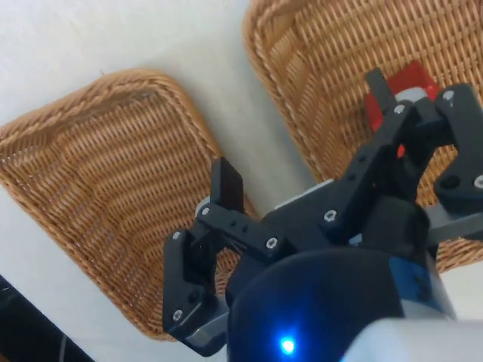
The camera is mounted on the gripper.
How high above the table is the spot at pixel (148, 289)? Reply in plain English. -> Its height is 3.2cm.
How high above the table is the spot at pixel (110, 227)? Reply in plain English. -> Its height is 2.0cm.
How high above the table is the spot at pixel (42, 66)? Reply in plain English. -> Its height is 0.0cm.
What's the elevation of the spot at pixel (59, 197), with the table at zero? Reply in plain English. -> Its height is 3.9cm.
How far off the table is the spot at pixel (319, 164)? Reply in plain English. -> It's 6.3cm up.
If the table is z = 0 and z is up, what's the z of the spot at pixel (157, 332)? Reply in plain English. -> It's 6.2cm up.
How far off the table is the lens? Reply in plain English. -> It's 37.8cm up.
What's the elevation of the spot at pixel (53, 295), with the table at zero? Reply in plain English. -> Its height is 0.0cm.
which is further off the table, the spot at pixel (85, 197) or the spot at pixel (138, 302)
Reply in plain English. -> The spot at pixel (138, 302) is higher.
